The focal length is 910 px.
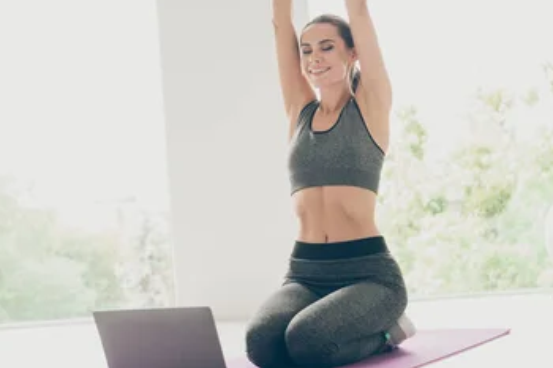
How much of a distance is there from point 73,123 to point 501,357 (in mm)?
3446

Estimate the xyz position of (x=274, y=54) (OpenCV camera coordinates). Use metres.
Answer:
(-0.01, -0.62, 4.34)

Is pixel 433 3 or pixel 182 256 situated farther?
pixel 433 3

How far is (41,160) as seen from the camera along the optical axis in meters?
5.26

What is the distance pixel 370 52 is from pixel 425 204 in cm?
281

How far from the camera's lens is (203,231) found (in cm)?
430

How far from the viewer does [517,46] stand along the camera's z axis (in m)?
5.20

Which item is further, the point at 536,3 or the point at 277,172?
the point at 536,3

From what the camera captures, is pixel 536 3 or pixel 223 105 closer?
pixel 223 105

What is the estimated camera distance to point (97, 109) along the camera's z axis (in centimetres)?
513

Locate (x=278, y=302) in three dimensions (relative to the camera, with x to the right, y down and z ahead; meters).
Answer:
(0.01, 0.31, 2.40)

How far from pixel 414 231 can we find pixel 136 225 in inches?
62.4

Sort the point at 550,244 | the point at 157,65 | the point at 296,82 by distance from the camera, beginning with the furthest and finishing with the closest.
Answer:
1. the point at 157,65
2. the point at 550,244
3. the point at 296,82

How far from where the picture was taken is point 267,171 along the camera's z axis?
431 cm

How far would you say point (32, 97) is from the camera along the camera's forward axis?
5.29 m

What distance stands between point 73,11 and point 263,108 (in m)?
1.58

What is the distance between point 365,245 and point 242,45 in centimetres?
204

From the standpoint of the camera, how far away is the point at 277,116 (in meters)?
4.34

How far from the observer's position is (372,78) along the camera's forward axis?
102 inches

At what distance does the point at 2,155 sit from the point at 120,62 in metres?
0.99

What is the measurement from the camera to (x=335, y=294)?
236cm

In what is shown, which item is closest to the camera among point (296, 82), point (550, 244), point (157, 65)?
point (296, 82)

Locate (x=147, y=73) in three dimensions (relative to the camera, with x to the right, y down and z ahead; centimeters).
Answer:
(-67, -58, 468)
